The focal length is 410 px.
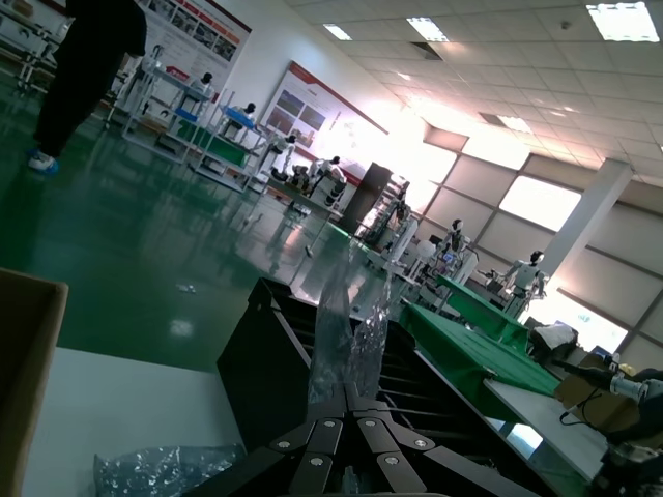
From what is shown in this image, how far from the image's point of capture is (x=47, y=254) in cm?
223.3

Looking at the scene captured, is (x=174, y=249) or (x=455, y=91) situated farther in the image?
(x=455, y=91)

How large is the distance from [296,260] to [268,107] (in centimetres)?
390.6

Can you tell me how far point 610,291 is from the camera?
20.166 feet

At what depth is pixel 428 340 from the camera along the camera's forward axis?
6.230 feet

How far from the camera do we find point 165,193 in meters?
4.56

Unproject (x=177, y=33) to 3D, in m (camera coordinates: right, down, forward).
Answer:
(-2.450, -3.457, 6.530)

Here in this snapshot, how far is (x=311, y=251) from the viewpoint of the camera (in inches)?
225.32

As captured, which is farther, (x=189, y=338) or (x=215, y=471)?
(x=189, y=338)

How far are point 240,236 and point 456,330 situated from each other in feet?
10.07

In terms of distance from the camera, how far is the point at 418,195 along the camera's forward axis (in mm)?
9055

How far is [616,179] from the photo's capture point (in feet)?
20.36

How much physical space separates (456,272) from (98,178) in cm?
503.2

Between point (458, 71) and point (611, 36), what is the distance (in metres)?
2.66

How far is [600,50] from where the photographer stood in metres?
4.30

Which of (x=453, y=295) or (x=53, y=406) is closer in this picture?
(x=53, y=406)

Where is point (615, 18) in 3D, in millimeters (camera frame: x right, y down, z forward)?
(2702, -2154, 3787)

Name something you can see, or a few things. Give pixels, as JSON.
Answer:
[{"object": "packaging", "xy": [334, 340]}]
